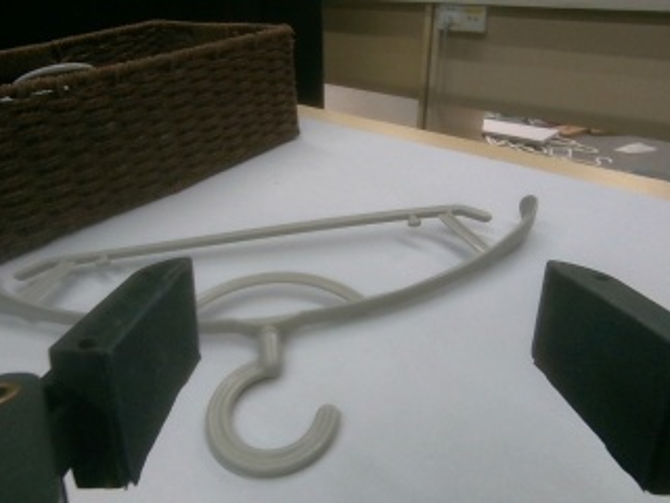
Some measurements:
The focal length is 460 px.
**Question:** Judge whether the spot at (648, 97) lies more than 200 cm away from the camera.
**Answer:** No

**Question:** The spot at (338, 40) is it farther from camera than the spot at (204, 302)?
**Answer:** Yes

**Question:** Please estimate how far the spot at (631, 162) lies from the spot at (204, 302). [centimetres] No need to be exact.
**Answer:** Approximately 221 cm

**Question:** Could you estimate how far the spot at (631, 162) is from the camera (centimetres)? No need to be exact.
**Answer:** Approximately 198 cm

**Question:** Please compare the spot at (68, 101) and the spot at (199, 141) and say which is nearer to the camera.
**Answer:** The spot at (68, 101)

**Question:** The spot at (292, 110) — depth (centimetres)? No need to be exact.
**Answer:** Approximately 53 cm

